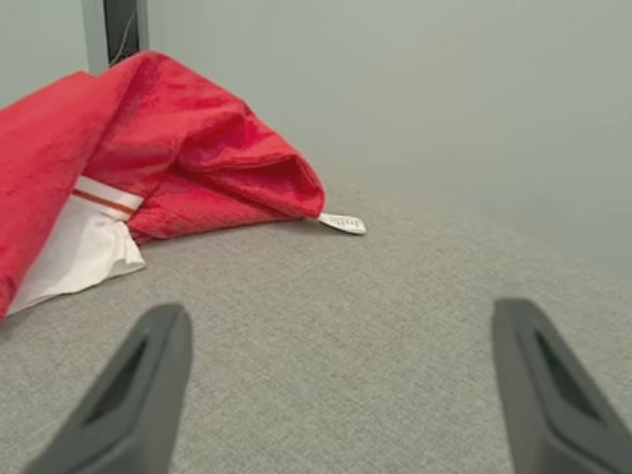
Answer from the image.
Depth to the surface at (438, 110), please. In centimetres, please. Roughly is fine.
89
What depth would a depth sensor at the camera report for the surface at (64, 365) in centimetres? Roughly is fine.
34
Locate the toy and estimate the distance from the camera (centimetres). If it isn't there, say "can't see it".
can't see it
Where in the image can you see the garment? If it isn't there, say "can't see it".
(53, 178)
